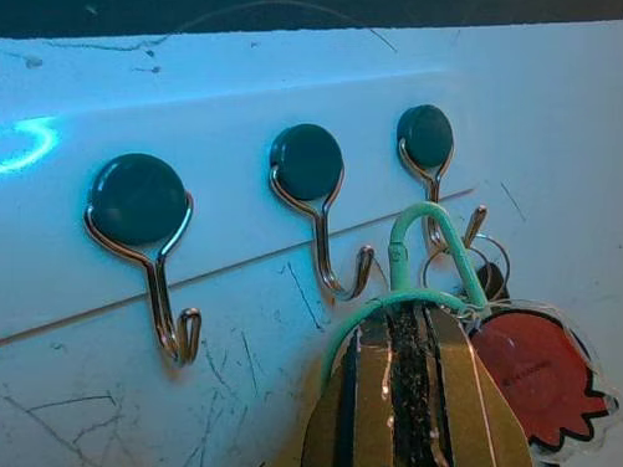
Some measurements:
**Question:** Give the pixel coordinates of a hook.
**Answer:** (430,180)

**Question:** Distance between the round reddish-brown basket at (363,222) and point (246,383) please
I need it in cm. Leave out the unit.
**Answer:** Not in view.

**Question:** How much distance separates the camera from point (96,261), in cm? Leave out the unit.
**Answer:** 10.3

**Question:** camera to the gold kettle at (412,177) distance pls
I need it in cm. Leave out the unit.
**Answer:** Can't see any gold kettle.

